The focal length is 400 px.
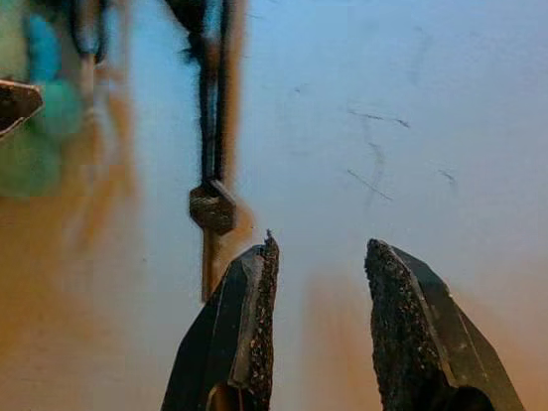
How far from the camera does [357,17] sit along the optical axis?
0.423 ft

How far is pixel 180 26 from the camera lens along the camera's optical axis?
138mm

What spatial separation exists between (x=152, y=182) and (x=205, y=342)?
96 millimetres

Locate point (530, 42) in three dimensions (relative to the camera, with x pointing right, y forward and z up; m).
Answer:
(0.079, 0.121, 0.050)

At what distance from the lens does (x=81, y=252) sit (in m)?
0.173

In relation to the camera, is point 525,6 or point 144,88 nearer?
point 525,6

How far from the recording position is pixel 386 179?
0.142 meters

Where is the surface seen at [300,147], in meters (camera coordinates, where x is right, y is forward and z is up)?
(0.010, 0.144, 0.021)

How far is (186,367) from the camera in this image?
71 millimetres

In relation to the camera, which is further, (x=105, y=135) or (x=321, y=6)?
(x=105, y=135)

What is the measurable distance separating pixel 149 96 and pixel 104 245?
66 mm

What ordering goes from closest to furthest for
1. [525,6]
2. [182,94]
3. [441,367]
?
[441,367] → [525,6] → [182,94]

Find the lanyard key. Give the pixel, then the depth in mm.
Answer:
(211,208), 155 mm

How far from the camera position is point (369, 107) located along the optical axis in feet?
0.446

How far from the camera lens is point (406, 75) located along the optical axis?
0.430ft

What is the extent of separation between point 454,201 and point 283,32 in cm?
8.2

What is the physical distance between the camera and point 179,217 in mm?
159

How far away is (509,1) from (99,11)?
134mm
